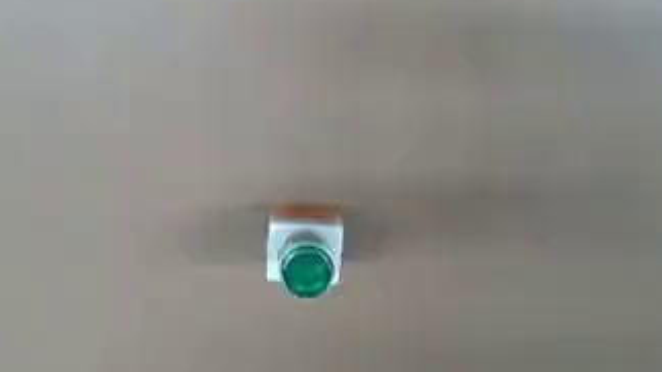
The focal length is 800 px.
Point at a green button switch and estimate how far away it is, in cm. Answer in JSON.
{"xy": [305, 259], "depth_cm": 37.8}
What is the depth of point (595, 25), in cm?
42.6
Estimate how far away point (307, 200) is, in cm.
44.1
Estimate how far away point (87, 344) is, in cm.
45.4
